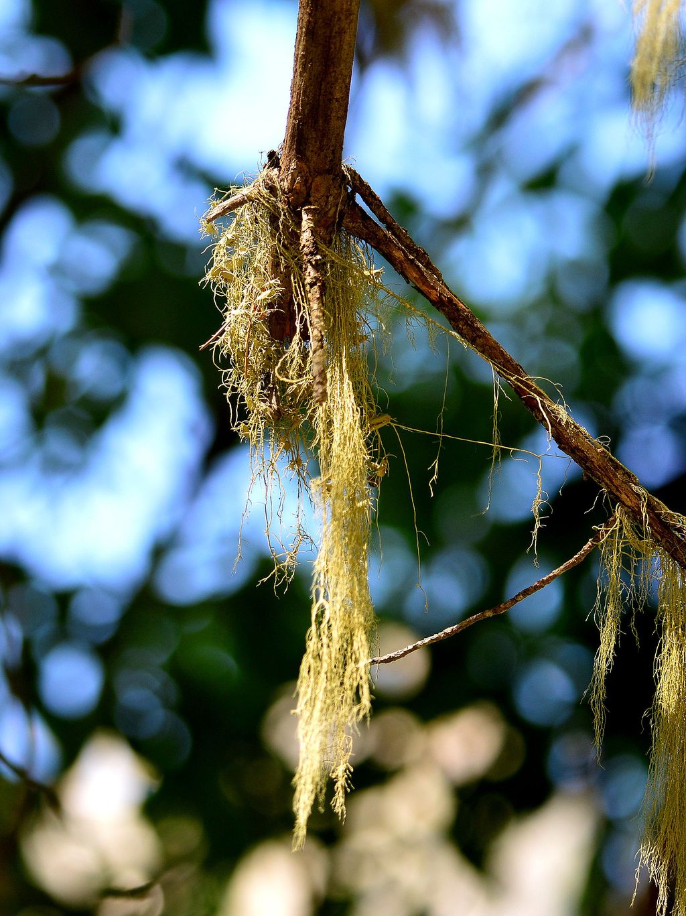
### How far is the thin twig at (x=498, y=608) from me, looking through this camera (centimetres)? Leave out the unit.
34.9

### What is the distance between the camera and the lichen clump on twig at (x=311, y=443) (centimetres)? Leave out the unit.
35.8

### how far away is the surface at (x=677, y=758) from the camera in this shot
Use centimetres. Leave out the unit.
36.4

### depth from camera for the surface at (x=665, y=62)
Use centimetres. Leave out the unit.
31.0

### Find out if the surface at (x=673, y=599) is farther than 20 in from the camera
No

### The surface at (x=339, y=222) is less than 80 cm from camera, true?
Yes

